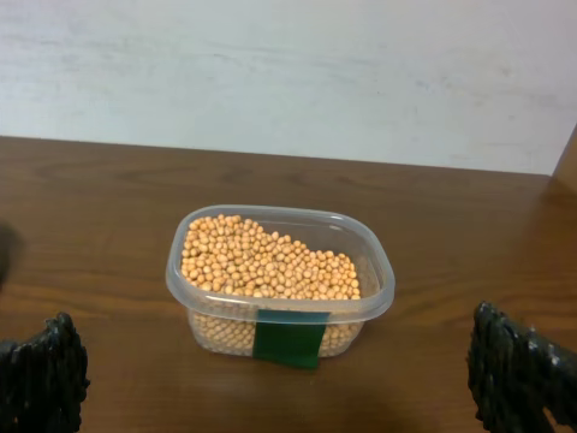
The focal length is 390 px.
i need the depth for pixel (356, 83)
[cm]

about 58.6 cm

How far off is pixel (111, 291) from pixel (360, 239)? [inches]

about 8.5 in

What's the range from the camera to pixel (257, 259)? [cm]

about 30.1 cm

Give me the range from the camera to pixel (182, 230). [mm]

about 292 mm

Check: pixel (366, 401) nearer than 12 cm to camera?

nope

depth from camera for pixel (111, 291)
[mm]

about 328 mm

